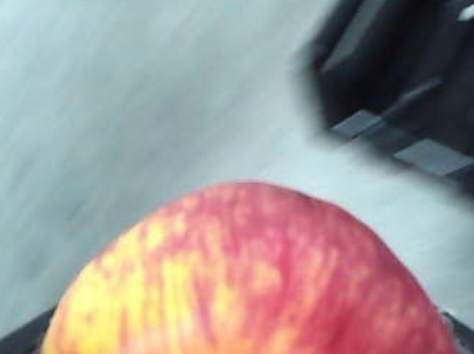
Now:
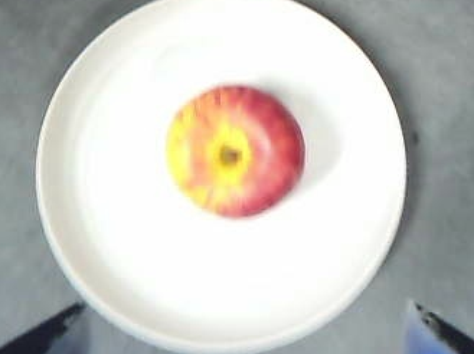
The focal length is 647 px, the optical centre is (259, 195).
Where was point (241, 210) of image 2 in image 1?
out of view
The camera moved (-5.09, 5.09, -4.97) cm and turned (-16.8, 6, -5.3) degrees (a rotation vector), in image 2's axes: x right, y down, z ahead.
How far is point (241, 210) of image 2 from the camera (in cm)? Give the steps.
Same point in image 1: out of view, so can't triangulate
Estimated depth ≈ 32.3 cm
